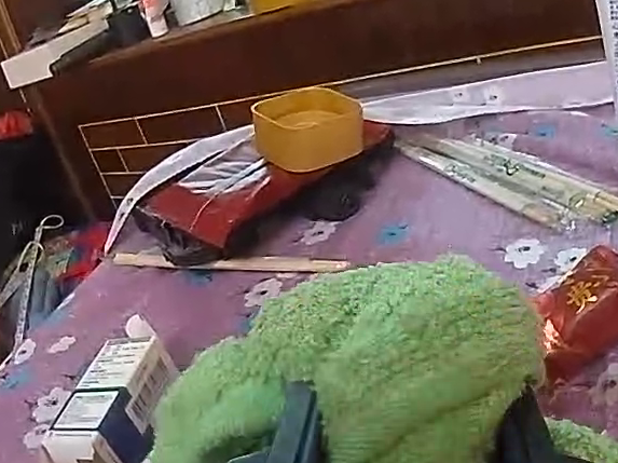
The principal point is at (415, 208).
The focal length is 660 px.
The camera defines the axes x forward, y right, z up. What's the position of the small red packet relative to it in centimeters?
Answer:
(24.9, 7.4, -3.1)
